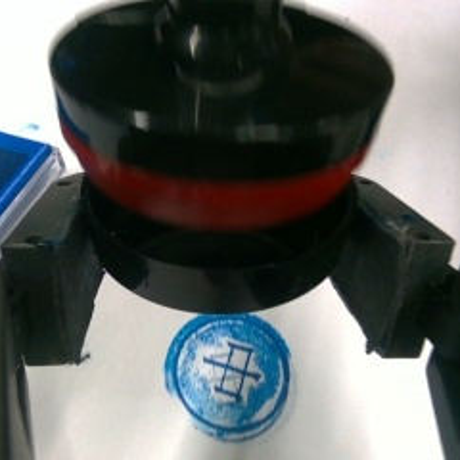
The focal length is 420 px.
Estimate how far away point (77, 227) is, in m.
0.08
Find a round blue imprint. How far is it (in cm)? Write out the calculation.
Pixel: (227, 374)
Endpoints: (165, 377), (290, 377)
Size in pixels = 290 - 165 = 125 px
Actual size ≈ 4.3 cm
Distance = focal length · actual size / size in pixels = 420 · 4.3 / 125 = 14.4 cm
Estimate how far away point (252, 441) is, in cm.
13.2
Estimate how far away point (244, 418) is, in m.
0.14
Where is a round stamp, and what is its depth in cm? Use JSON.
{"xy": [219, 173], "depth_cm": 5.7}
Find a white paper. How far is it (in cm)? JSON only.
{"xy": [416, 77], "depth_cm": 23.3}
